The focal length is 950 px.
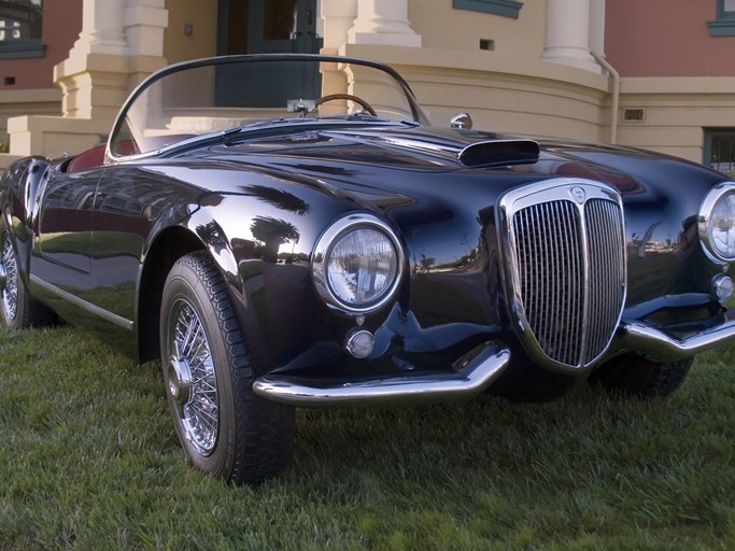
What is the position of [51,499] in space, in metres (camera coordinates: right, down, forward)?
(-0.87, 0.62, 2.62)

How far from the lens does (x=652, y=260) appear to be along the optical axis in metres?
2.95

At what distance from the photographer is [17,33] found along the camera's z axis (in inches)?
544

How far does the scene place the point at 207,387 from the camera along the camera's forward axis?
280cm

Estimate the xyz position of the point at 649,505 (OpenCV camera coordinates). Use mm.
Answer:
(743, 606, 2508)

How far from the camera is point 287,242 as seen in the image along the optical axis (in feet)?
8.07

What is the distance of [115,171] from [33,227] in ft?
3.39

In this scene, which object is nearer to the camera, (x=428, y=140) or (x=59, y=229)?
(x=428, y=140)

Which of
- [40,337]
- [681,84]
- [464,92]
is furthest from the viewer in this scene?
[681,84]

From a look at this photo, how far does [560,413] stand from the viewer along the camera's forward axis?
336cm

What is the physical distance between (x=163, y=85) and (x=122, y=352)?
1225 millimetres

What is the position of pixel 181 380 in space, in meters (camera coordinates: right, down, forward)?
(-0.56, 0.32, 2.89)

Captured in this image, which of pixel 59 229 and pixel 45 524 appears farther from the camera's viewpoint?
pixel 59 229

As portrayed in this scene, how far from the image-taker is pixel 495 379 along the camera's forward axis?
2527 mm

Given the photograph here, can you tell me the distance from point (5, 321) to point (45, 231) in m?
1.23

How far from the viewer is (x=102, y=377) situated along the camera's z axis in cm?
396

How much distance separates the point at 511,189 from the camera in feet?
8.67

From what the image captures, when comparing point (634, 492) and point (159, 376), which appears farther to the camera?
point (159, 376)

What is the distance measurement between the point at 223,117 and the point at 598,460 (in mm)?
1997

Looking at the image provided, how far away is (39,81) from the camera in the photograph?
13516 mm

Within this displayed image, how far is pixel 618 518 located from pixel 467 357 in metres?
0.56

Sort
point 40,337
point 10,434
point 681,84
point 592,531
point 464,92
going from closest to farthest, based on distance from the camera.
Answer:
point 592,531 < point 10,434 < point 40,337 < point 464,92 < point 681,84

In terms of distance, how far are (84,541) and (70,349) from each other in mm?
2239
